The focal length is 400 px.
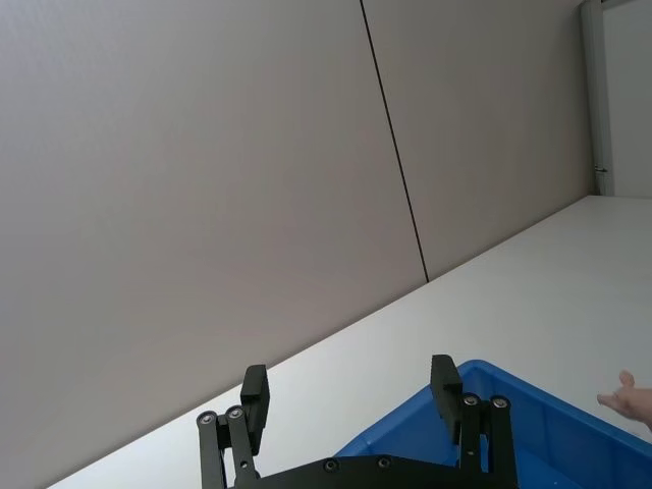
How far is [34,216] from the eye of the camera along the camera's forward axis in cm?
41.5

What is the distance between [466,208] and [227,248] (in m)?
0.402

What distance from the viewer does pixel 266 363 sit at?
1.834 ft

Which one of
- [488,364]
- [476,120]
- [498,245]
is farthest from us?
[498,245]

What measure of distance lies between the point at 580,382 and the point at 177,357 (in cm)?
44.7

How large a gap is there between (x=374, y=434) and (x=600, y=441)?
150mm

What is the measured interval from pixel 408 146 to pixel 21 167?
48.3 cm

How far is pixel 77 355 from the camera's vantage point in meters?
0.448

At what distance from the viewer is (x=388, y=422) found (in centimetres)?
31.2

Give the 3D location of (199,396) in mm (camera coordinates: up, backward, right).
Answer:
(-206, -520, -167)

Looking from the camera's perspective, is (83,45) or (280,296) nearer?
(83,45)

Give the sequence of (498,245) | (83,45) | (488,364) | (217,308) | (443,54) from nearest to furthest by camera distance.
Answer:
1. (488,364)
2. (83,45)
3. (217,308)
4. (443,54)
5. (498,245)

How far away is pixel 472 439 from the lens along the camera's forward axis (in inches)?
5.71

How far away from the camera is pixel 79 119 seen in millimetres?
422

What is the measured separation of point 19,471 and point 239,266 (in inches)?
12.82

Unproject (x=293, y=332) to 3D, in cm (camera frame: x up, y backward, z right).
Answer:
(-13.4, -57.1, -4.8)

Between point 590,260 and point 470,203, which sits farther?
point 470,203

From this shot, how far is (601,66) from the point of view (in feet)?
2.246

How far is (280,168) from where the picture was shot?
0.527m

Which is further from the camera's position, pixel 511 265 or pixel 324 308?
pixel 511 265

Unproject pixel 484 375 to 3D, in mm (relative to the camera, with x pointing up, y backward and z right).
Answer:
(-116, -339, 133)

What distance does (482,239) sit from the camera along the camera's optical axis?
0.706 meters

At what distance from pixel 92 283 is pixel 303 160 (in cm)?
29.3
